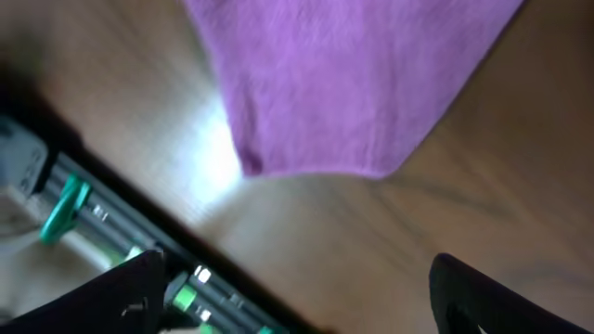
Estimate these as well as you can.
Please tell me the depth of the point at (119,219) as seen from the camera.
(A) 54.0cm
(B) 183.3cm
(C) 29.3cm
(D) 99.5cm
C
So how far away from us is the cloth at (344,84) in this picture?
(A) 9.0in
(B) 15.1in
A
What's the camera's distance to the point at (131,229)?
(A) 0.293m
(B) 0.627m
A
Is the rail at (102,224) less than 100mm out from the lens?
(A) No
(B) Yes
A
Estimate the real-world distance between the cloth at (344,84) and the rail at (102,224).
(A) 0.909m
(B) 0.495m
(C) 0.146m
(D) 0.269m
D
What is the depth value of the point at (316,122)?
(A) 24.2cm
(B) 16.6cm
A
